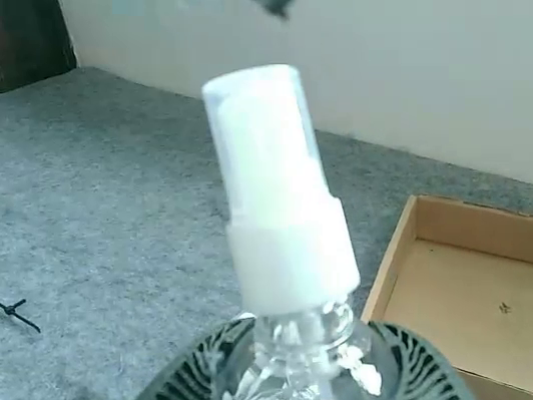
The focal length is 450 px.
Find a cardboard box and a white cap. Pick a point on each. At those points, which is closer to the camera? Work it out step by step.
Cardboard box: at (526, 300), depth ≈ 32.2 cm
White cap: at (291, 245), depth ≈ 8.4 cm
Comparison: 8.4 < 32.2
Closer: white cap
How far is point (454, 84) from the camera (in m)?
0.438
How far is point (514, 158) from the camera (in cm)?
44.9
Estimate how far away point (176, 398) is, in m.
0.089
